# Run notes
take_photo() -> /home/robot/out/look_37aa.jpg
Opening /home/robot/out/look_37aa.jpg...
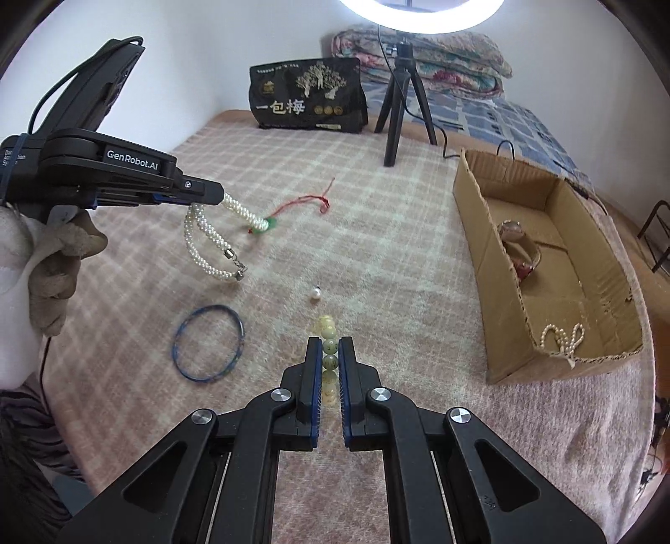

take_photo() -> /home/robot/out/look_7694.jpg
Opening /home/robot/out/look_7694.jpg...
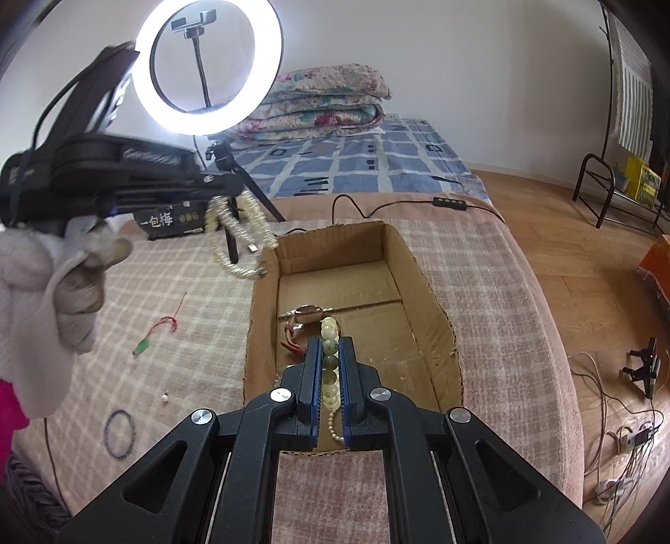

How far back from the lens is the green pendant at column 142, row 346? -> Close to 29.9 centimeters.
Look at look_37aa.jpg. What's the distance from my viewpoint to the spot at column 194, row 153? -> I'd say 42.6 centimeters.
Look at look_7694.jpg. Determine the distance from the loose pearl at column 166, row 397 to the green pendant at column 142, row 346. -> Estimated: 10.9 centimeters.
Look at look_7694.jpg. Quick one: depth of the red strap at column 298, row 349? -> Looks like 25.4 centimeters.
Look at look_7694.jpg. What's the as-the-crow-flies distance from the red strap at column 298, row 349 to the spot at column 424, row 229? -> That's roughly 28.9 centimeters.
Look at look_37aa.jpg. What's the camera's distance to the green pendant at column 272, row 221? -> The camera is 27.4 centimeters from the green pendant at column 272, row 221.
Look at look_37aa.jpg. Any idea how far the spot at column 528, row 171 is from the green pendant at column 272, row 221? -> The distance is about 33.5 centimeters.
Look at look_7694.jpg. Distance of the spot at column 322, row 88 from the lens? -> I'd estimate 80.4 centimeters.
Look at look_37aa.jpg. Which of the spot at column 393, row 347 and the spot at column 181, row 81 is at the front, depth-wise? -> The nearer one is the spot at column 393, row 347.
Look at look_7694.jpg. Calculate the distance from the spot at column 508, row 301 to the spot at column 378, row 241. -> It's about 19.6 centimeters.
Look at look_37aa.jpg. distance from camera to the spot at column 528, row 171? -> I'd estimate 24.4 centimeters.
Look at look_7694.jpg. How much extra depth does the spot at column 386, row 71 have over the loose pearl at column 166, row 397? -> The spot at column 386, row 71 is 83.5 centimeters farther back.
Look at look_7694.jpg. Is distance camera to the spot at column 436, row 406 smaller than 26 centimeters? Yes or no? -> yes
